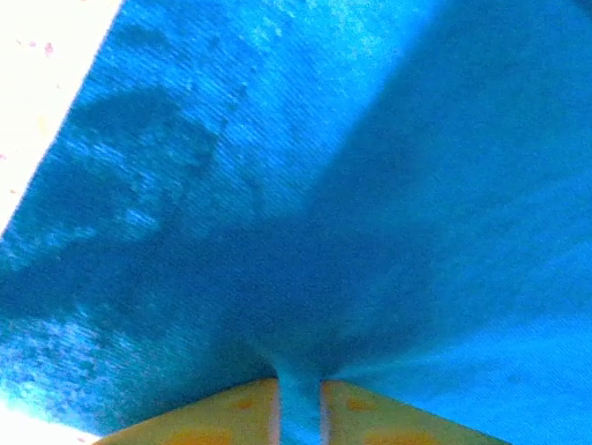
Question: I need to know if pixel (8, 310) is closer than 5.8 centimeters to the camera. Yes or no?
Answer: No.

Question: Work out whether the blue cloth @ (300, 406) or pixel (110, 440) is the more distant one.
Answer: blue cloth @ (300, 406)

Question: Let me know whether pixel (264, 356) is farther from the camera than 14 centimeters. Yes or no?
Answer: No.

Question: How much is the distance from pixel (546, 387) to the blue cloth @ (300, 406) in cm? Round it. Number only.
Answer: 6

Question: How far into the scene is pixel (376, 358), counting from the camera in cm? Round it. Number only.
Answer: 9

